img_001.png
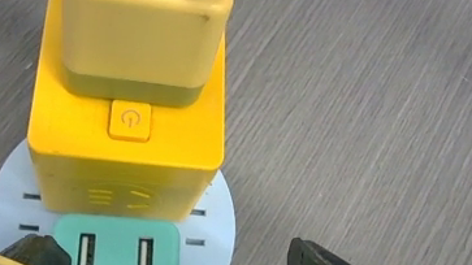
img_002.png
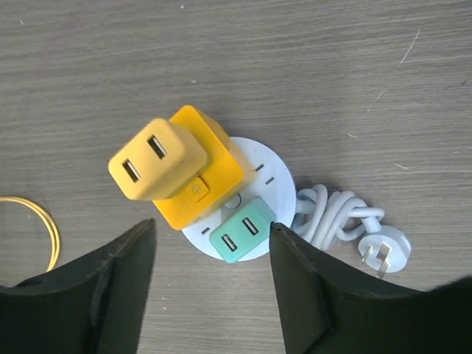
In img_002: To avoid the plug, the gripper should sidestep left.
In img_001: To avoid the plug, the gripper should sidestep right.
